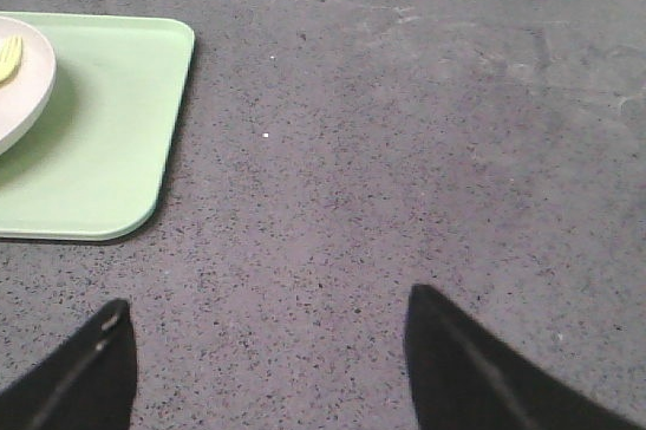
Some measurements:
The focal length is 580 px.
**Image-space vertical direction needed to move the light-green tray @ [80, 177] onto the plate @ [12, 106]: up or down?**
up

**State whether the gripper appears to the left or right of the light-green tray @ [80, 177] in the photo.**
right

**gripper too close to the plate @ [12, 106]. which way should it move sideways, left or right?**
right

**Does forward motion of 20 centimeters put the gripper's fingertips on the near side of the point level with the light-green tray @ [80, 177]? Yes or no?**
yes

